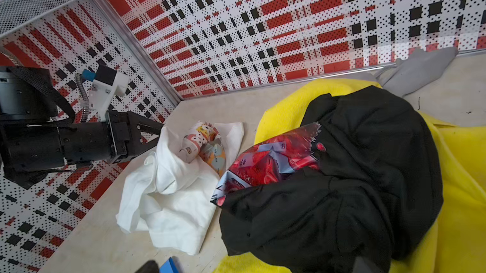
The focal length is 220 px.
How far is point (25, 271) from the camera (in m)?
0.550
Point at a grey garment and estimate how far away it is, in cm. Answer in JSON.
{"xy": [402, 79], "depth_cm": 38.8}
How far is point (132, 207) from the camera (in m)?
0.357
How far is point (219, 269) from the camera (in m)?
0.292
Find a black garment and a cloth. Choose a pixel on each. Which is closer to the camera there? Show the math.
Black garment: pixel (363, 206), depth ≈ 18.4 cm
Cloth: pixel (166, 207), depth ≈ 38.7 cm
Comparison: 18.4 < 38.7
Closer: black garment
